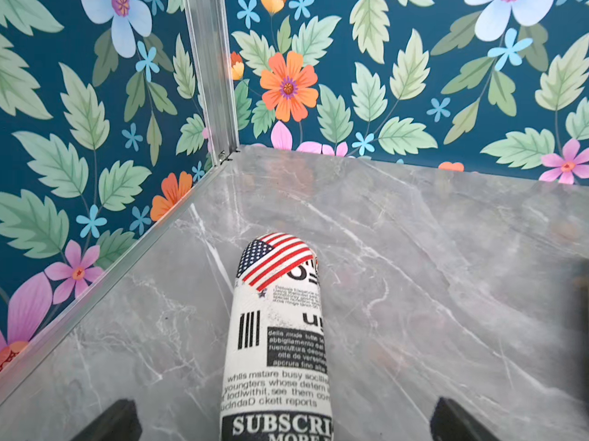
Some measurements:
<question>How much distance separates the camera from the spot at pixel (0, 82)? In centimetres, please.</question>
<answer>~23.4 centimetres</answer>
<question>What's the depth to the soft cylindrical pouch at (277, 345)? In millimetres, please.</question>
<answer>~168 millimetres</answer>
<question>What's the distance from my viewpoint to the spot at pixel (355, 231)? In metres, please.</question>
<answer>~0.317 metres</answer>
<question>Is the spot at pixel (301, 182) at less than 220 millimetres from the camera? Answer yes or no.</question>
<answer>no</answer>
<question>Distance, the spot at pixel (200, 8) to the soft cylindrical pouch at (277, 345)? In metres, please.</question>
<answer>~0.410 metres</answer>
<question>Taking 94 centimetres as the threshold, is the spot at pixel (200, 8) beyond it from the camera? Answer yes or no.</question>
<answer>no</answer>
